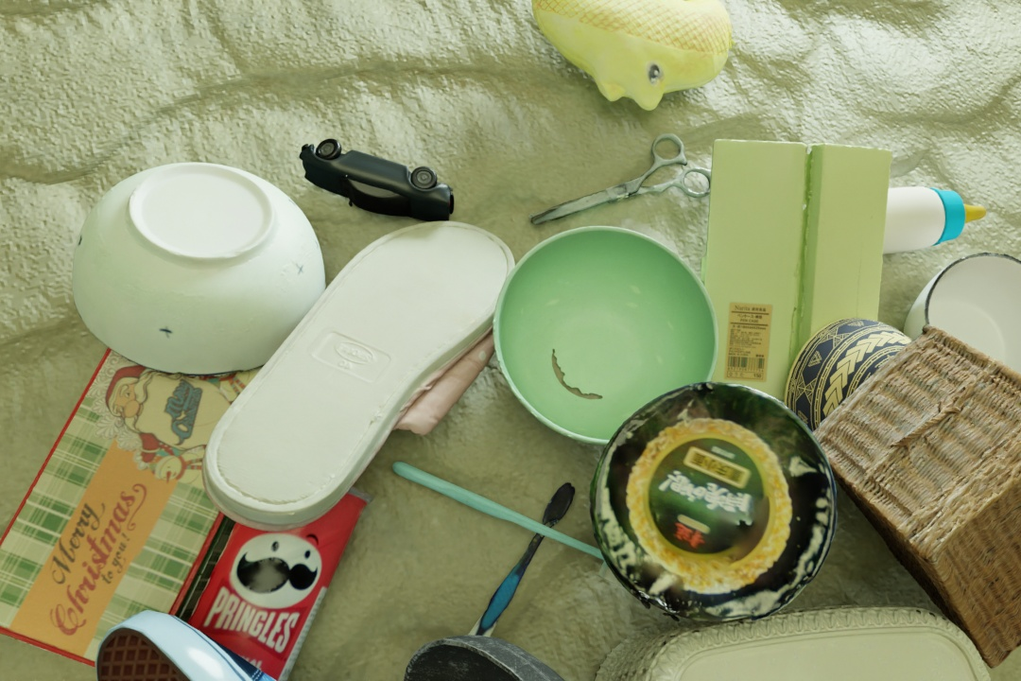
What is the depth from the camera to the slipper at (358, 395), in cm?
56.2
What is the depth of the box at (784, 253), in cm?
62.5
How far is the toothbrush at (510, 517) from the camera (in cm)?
57.8
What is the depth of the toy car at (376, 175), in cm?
62.5
